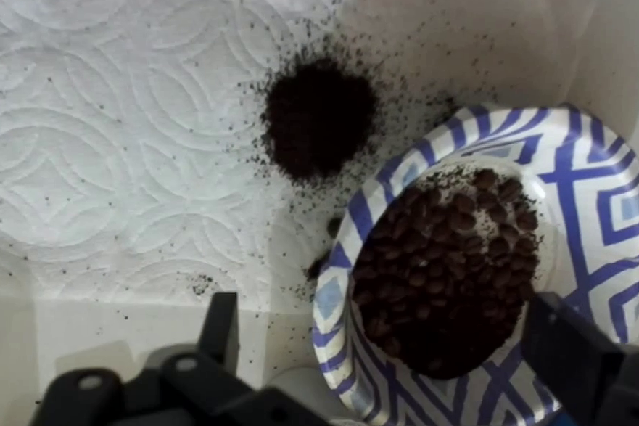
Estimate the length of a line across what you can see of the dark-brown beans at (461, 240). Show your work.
Real size: about 9.2 cm
Opposite edges: (402, 362), (495, 173)
Size in the image = sqrt((495 - 402)^2 + (362 - 173)^2) = 211 px
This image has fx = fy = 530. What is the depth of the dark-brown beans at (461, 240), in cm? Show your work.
Depth = focal length * real size / size in the image = 530 * 9.2 / 211 = 23.1 cm
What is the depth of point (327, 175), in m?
0.212
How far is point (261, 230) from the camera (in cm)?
21.6
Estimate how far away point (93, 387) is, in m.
0.104
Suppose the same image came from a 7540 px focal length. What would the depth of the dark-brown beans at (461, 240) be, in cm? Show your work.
Depth = focal length * real size / size in the image = 7540 * 9.2 / 211 = 328.8 cm
